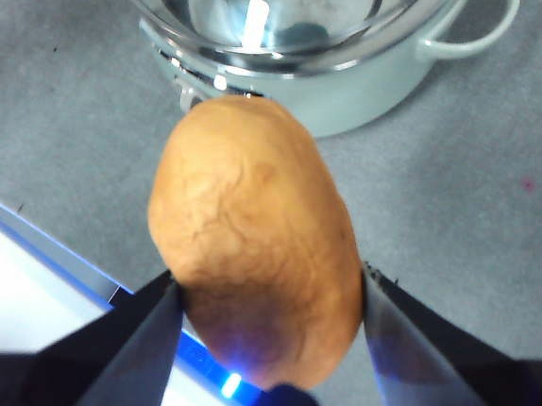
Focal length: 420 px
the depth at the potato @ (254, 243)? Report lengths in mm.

104 millimetres

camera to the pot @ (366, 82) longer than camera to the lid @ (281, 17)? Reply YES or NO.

NO

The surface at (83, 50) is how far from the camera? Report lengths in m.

0.423 metres

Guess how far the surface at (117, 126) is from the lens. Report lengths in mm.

407 millimetres

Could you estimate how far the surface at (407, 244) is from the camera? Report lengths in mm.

357 millimetres

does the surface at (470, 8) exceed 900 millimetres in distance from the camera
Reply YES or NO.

NO

